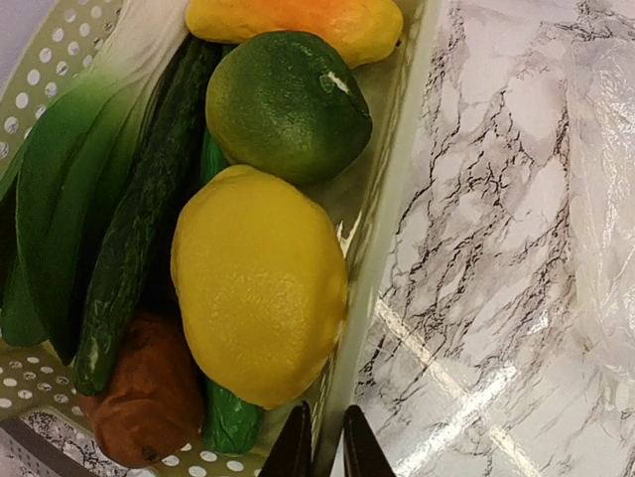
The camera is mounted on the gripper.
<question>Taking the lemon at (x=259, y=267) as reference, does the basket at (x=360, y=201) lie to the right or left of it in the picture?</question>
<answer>right</answer>
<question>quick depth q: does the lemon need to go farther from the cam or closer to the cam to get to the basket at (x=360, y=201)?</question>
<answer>farther</answer>
